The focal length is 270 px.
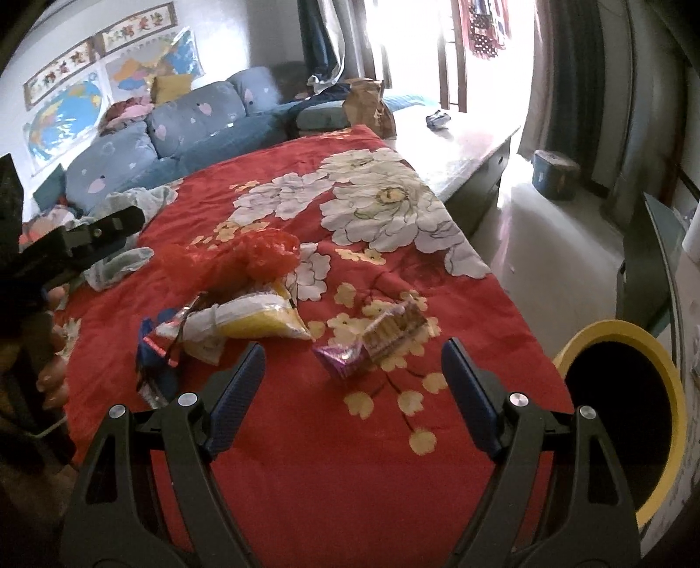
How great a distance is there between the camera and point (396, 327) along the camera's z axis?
0.636ft

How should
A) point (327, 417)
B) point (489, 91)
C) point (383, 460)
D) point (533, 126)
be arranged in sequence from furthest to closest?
point (489, 91), point (533, 126), point (327, 417), point (383, 460)

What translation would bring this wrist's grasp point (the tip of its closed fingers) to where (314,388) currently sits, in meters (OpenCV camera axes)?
(-0.025, 0.040, 0.046)

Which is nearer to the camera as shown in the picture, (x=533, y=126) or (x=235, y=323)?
(x=235, y=323)

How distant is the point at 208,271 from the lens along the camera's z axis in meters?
0.235

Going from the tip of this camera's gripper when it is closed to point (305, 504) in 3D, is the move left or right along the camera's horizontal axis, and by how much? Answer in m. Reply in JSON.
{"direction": "left", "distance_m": 0.028}

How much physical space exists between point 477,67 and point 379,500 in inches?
115.21

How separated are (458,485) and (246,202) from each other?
1.426 feet

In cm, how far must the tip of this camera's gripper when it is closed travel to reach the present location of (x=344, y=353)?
4.2

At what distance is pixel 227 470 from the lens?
0.134 m

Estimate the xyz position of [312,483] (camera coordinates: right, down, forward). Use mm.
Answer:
(-23, 124, 127)

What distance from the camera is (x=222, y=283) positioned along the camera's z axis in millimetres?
238

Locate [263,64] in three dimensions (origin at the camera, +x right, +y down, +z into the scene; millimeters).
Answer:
(-1010, -2495, 2288)

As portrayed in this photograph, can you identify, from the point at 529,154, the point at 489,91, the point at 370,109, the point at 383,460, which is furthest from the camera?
the point at 489,91

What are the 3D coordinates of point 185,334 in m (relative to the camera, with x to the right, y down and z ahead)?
(-0.133, 0.046, 0.187)

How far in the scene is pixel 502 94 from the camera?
1753mm

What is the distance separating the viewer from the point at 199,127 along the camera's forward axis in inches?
75.67

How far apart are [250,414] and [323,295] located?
0.118 meters

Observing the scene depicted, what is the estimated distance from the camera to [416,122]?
3.753 ft

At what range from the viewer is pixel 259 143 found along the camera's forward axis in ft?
5.830

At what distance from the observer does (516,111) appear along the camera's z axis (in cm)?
175.1

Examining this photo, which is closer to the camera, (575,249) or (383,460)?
(383,460)

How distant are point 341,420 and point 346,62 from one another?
2.882 m

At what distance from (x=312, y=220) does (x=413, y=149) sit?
726 millimetres

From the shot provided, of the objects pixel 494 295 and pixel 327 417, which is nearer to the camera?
pixel 327 417

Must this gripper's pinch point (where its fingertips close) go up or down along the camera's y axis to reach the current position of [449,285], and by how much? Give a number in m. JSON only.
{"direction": "up", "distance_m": 0.030}

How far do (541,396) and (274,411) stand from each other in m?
0.185
